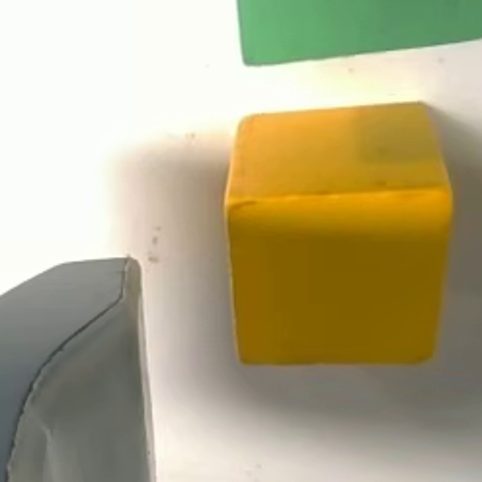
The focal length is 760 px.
Looking at the picture, what's the actual width of the yellow cube? Reply in plain English.
Answer:
The width across the yellow cube works out to 39 mm.
Please report the distance between the lens and the yellow cube. Reply in plain English.
Answer:
In camera coordinates, the yellow cube has a depth of 138 mm.
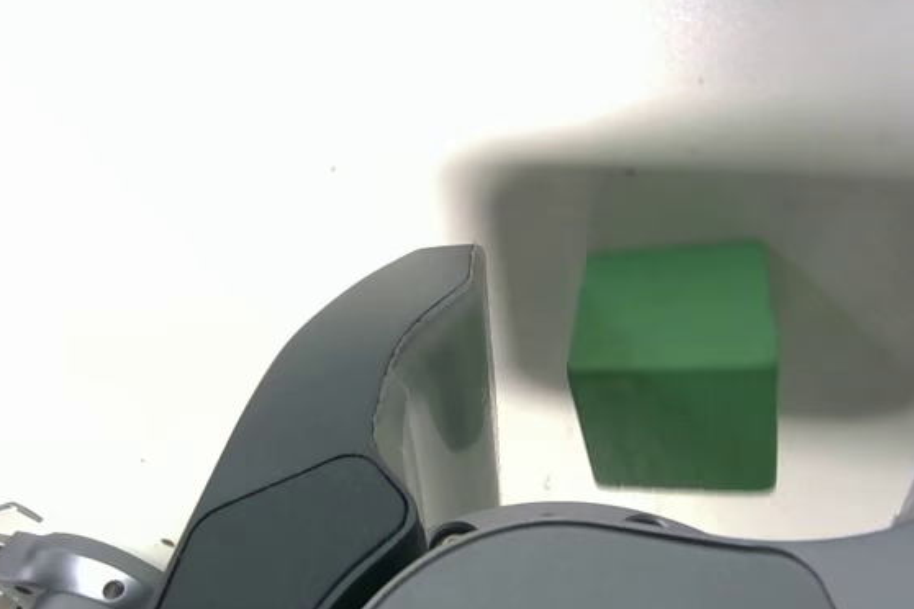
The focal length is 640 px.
Looking at the picture, what's the actual width of the green cube? Reply in plain English.
Answer:
The width across the green cube works out to 38 mm.
Please report the distance between the lens and the green cube. Reply in plain English.
Answer:
In camera coordinates, the green cube has a depth of 124 mm.
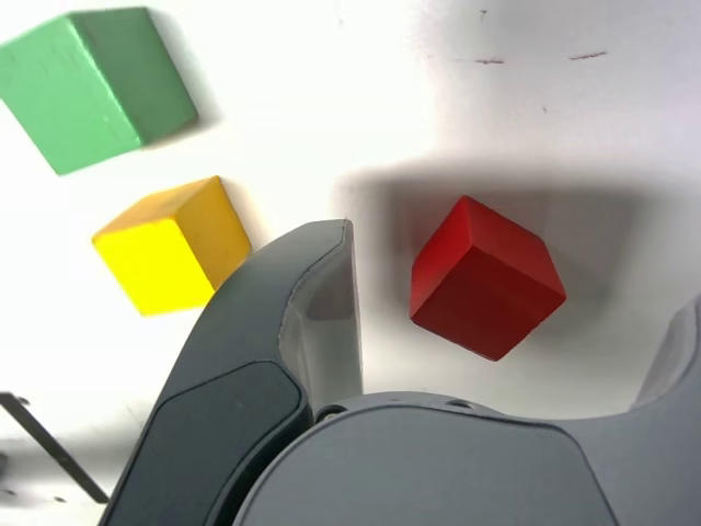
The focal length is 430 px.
Looking at the picture, what's the actual width of the red cube at <485, 282>? Reply in plain English.
Answer:
The width across the red cube at <485, 282> works out to 56 mm.
Please report the distance between the lens and the black strip. Reply in plain English.
Answer:
In camera coordinates, the black strip has a depth of 319 mm.
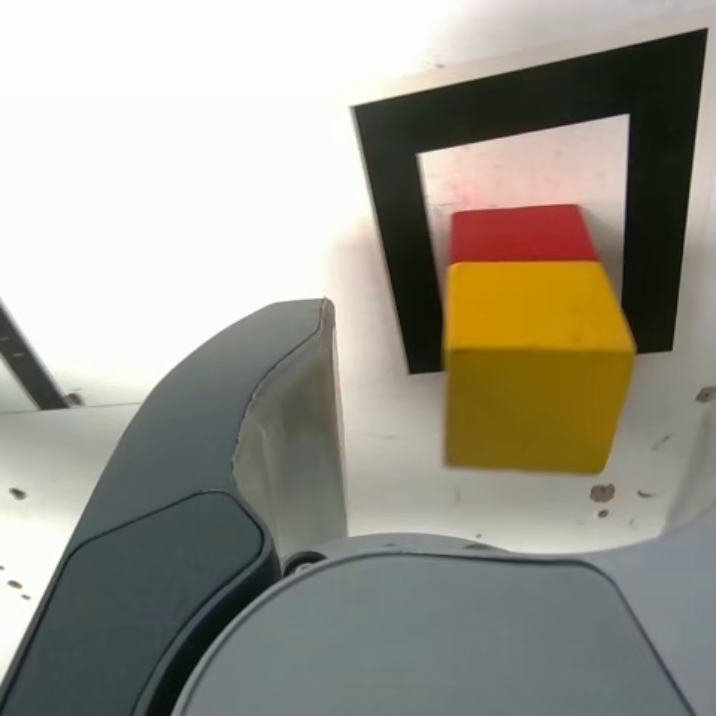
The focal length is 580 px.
Please report the distance between the lens and the yellow cube. Reply in plain English.
Answer:
In camera coordinates, the yellow cube has a depth of 128 mm.
